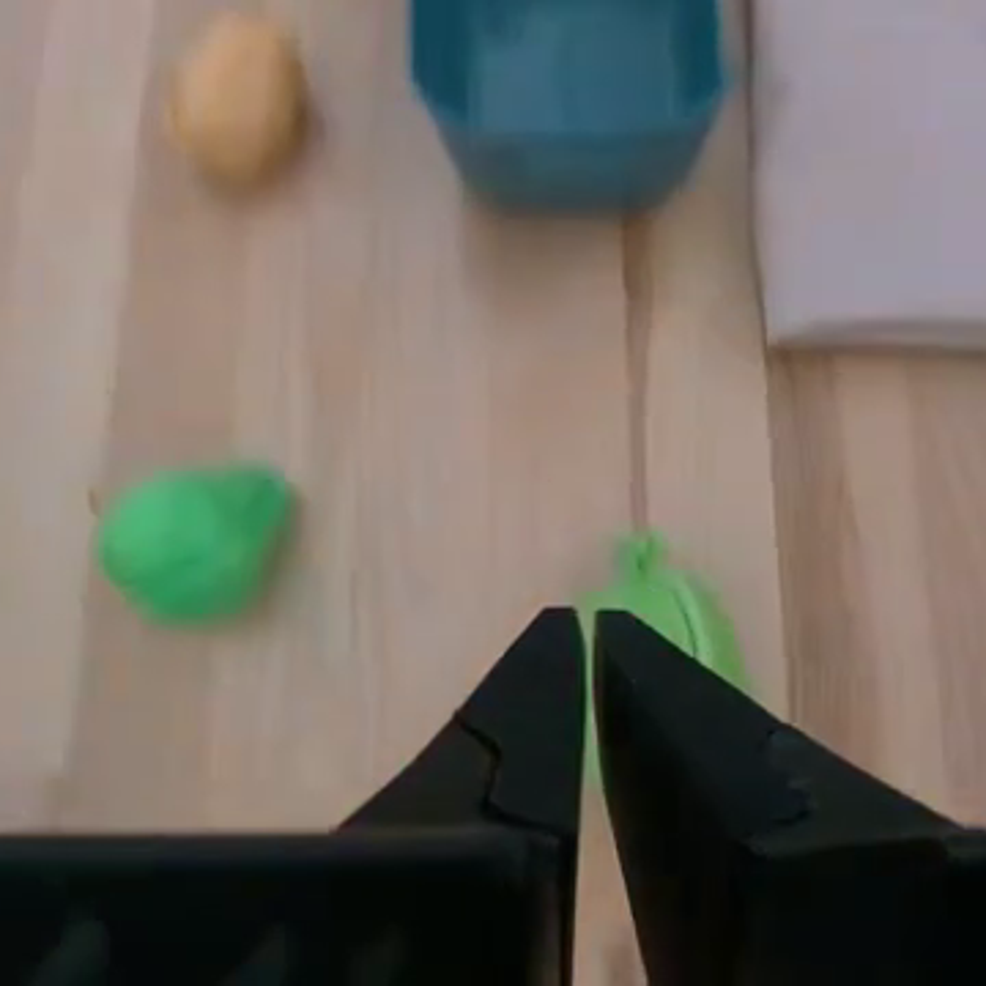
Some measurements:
(1) Is the ball near 195,538 located at the right of the gripper, in this picture? Answer yes or no.
Solution: no
(2) How far in the gripper's pointing direction does the ball near 195,538 lie beyond the fingertips? A rough figure will do. Answer in a sentence.
Solution: The along-axis distance from the fingertips to the ball near 195,538 works out to 0.14 m.
(3) Distance from the jaw tips to the tupperware near 568,97 along the approach axis? A rough figure will do. Answer in a sentence.
Solution: The tupperware near 568,97 lies ahead of the gripper tips, along the gripper axis, by 0.26 m.
(4) In the eye-in-hand camera, how far vertically is the tupperware near 568,97 from the gripper's approach line? A rough figure will do. Answer in a sentence.
Solution: From the hand camera's perspective, the tupperware near 568,97 is offset from the gripper centerline by 0.08 m up.
